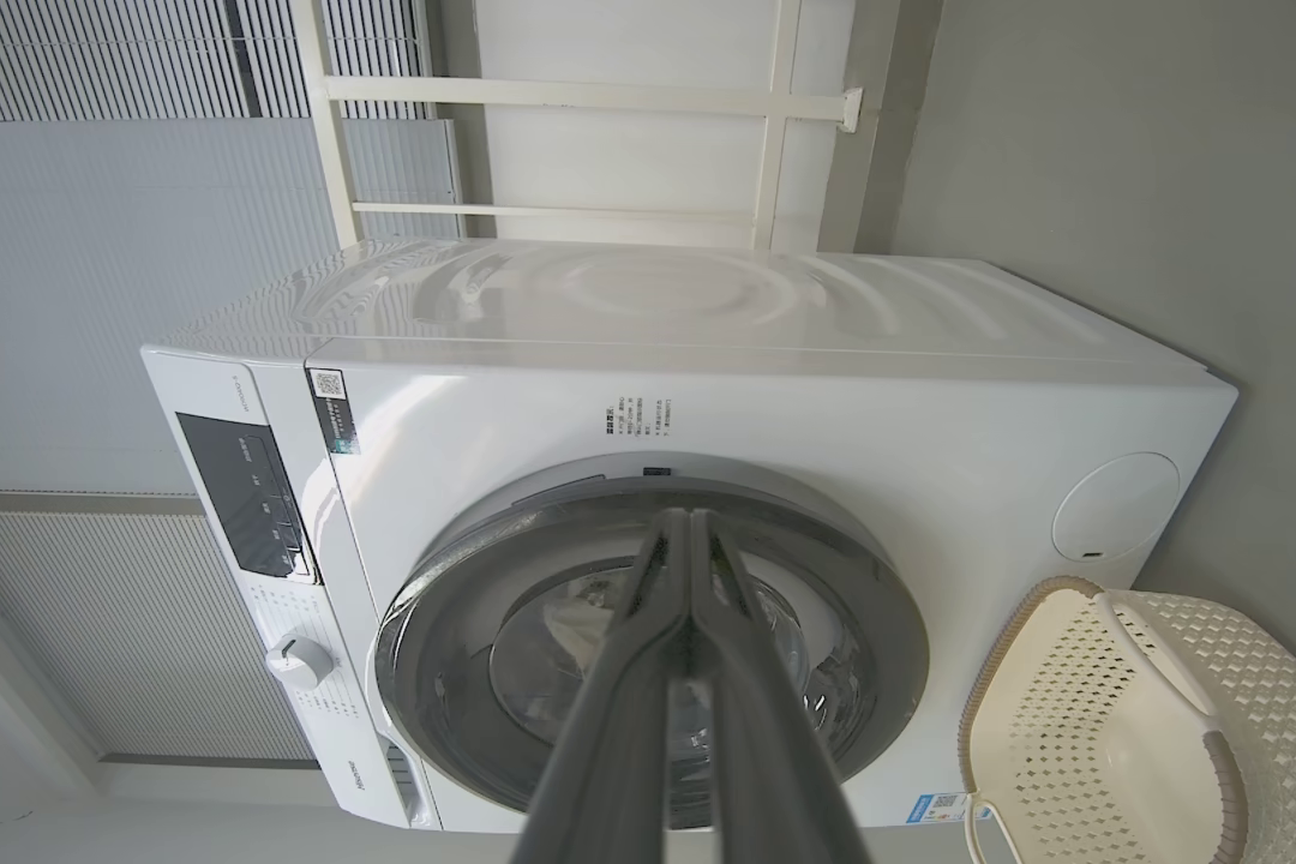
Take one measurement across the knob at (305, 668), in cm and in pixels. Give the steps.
Physical span ≈ 5.1 cm
Endpoints: (278, 643), (320, 682)
Apparent span = √((320 - 278)² + (682 - 643)²) = 57 px
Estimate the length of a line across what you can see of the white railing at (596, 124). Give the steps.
Physical span ≈ 87.7 cm
Endpoints: (315, 124), (856, 124)
Apparent span = 856 - 315 = 541 px
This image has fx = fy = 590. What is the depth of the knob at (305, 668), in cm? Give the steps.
Depth = focal length · physical span / apparent span = 590 · 5.1 / 57 = 52.8 cm
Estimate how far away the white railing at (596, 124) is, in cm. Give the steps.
Depth = focal length · physical span / apparent span = 590 · 87.7 / 541 = 95.6 cm
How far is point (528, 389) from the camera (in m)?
0.388
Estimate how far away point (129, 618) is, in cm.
147.9
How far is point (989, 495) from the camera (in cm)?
44.0
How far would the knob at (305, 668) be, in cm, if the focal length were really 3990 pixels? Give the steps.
Depth = focal length · physical span / apparent span = 3990 · 5.1 / 57 = 357.0 cm
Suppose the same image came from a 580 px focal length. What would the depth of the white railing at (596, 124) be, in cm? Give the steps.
Depth = focal length · physical span / apparent span = 580 · 87.7 / 541 = 94.0 cm
